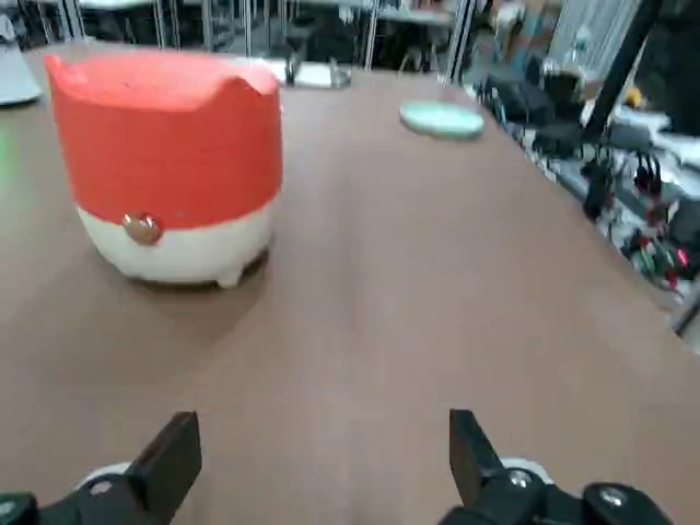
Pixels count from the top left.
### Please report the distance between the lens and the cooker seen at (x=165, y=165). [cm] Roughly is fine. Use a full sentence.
From the viewpoint of this photo, the cooker seen at (x=165, y=165) is 30 centimetres away.

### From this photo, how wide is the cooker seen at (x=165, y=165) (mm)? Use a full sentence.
Width-wise, the cooker seen at (x=165, y=165) comes in at 168 millimetres.

